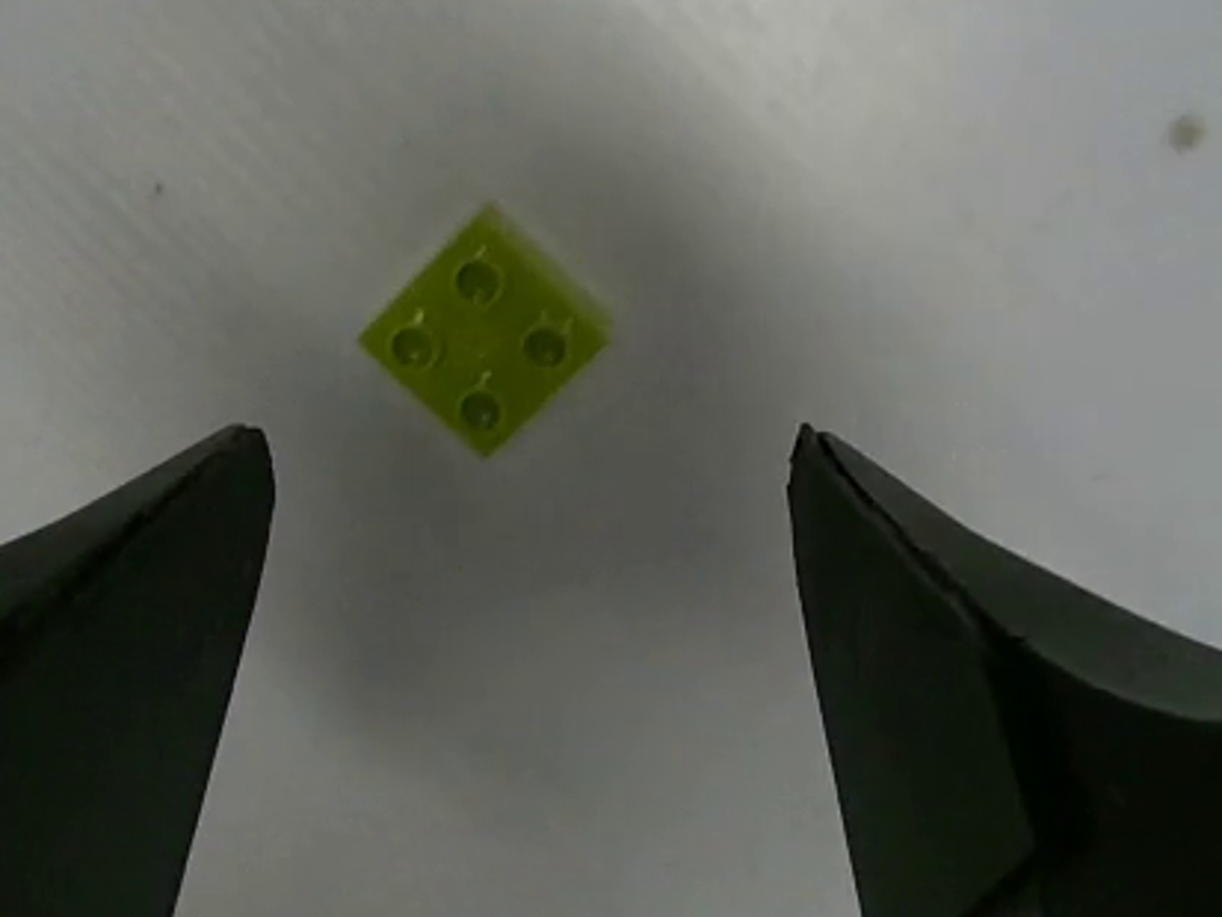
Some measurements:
grip width for the yellow-green lego: 3.4cm
depth reading for the yellow-green lego: 19.7cm
